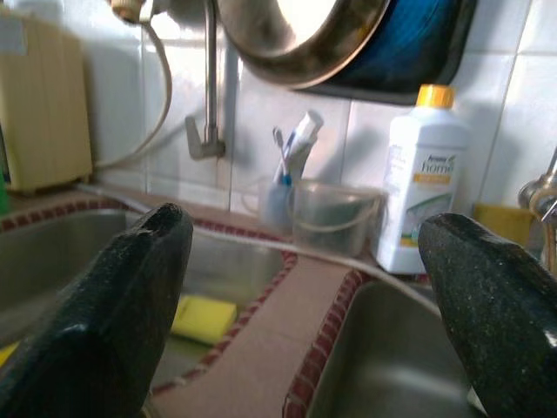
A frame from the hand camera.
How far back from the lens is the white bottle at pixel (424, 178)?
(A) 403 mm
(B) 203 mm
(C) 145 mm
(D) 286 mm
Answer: (A) 403 mm
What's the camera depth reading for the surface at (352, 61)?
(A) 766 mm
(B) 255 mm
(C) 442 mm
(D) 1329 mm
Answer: (C) 442 mm
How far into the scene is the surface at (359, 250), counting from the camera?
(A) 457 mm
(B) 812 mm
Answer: (A) 457 mm
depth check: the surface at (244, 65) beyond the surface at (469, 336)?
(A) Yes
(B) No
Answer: (A) Yes
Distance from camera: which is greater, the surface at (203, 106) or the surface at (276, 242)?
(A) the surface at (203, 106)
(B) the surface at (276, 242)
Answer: (A) the surface at (203, 106)
